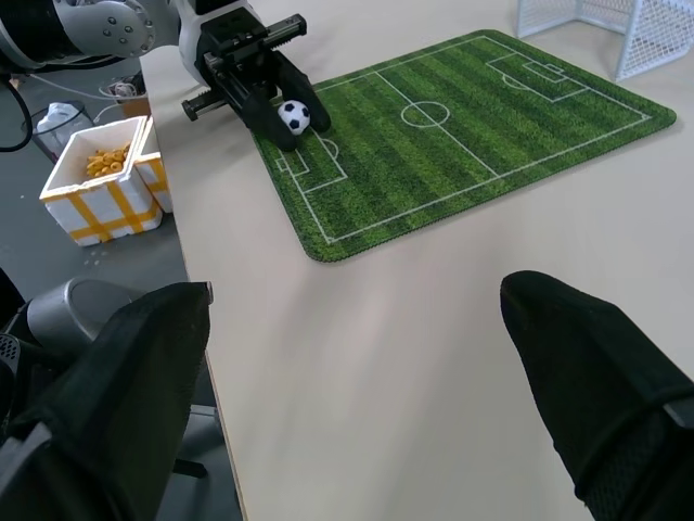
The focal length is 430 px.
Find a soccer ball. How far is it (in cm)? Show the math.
Location: (293, 111)
Endpoints: (285, 102), (305, 128)
Apparent size = sqrt((305 - 285)^2 + (128 - 102)^2) = 33 px
Actual size: about 2.2 cm
Depth = focal length * actual size / apparent size = 430 * 2.2 / 33 = 28.7 cm
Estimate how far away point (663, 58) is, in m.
0.289
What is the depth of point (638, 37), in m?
0.274
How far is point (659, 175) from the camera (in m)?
0.219
